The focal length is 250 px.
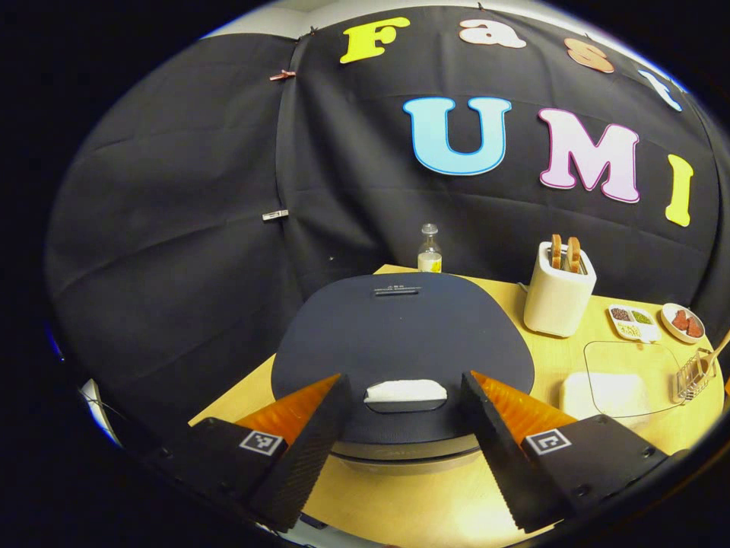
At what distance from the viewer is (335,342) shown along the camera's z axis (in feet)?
0.658

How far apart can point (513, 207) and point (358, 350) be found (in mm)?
636

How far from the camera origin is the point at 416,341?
0.189 m

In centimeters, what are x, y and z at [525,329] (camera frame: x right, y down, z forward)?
(34.6, 14.0, 43.3)

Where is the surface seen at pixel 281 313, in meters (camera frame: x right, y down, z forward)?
(-0.347, 0.178, 0.951)

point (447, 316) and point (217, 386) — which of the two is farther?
point (217, 386)

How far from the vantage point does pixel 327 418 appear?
0.102 meters

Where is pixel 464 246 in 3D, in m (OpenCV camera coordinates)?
(0.296, -0.097, 0.685)

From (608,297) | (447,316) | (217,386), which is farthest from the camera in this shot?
(217,386)

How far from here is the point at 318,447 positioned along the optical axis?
82mm

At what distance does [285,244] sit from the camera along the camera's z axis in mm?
938

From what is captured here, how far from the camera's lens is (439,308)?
22.6cm

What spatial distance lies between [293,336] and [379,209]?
0.642m

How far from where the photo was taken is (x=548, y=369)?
318 millimetres

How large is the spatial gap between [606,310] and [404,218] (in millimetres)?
693

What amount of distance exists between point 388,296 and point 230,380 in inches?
32.40

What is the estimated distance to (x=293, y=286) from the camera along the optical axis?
0.995m

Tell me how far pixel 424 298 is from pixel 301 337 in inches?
5.15

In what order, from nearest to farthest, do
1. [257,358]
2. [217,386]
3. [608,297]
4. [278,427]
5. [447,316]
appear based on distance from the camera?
[278,427]
[447,316]
[608,297]
[217,386]
[257,358]

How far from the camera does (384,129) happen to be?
0.672 metres

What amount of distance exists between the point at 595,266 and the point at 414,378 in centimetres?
72.9

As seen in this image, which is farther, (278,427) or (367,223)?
(367,223)
